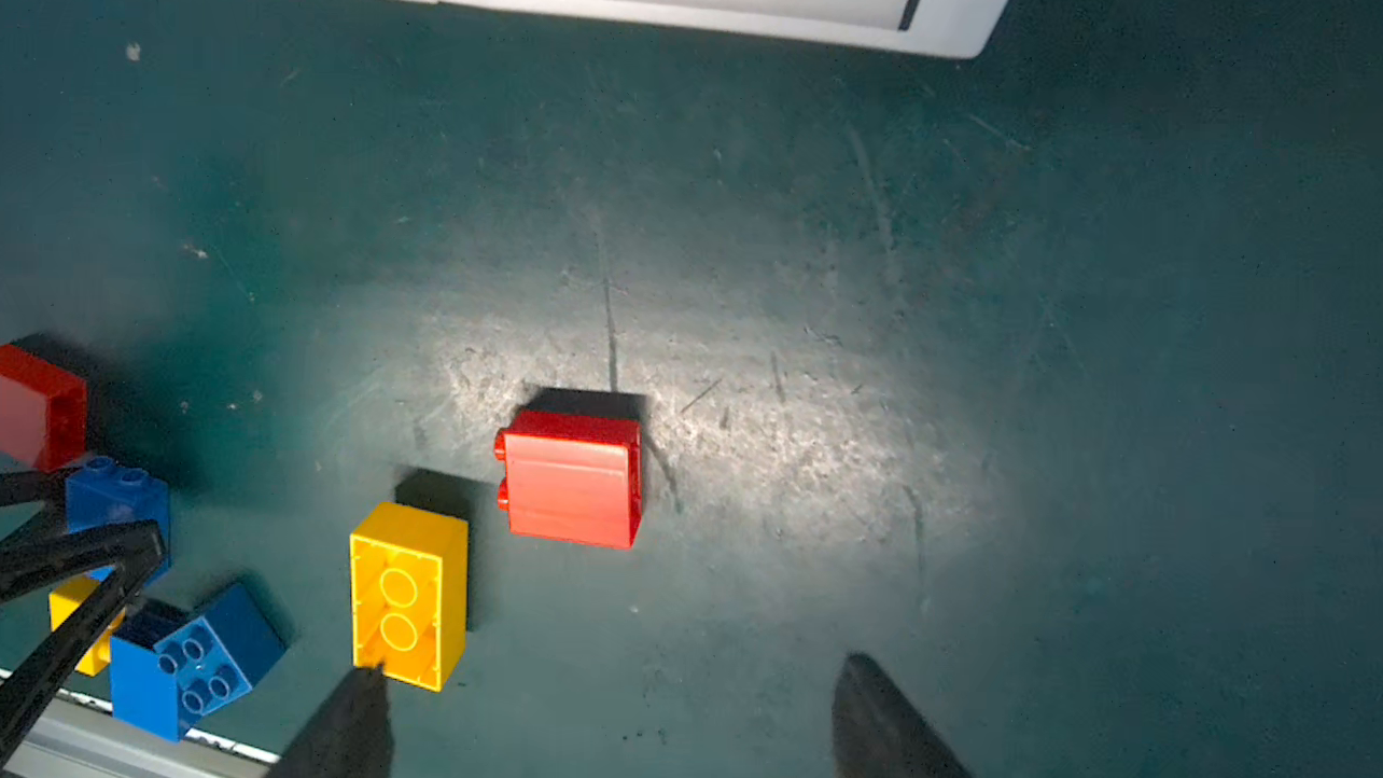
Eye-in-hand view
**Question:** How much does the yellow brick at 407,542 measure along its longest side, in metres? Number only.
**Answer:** 0.054

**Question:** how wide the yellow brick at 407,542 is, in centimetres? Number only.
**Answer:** 3.7

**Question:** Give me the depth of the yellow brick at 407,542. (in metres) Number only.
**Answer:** 0.225

